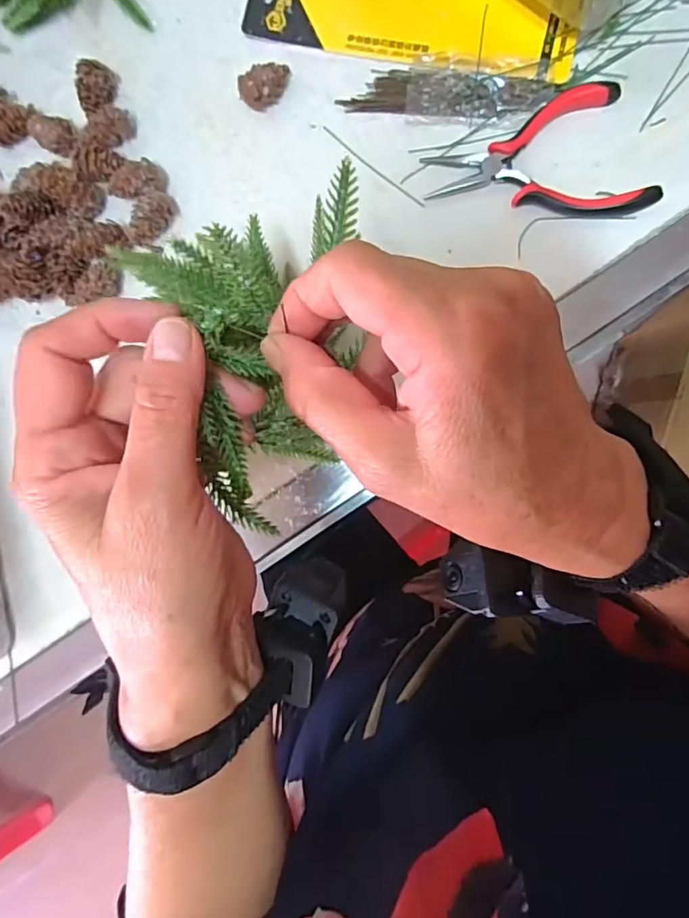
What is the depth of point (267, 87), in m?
0.336
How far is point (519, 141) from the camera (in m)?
0.321
